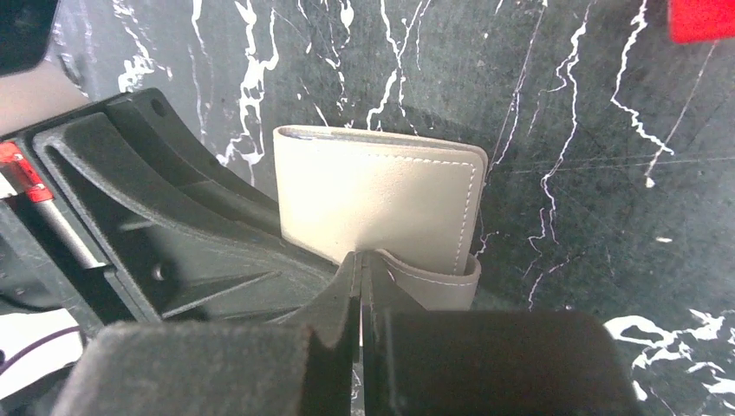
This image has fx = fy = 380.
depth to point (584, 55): 10 centimetres.
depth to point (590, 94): 10 centimetres.
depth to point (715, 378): 11 centimetres.
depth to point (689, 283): 11 centimetres.
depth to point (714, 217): 10 centimetres.
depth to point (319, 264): 15 centimetres.
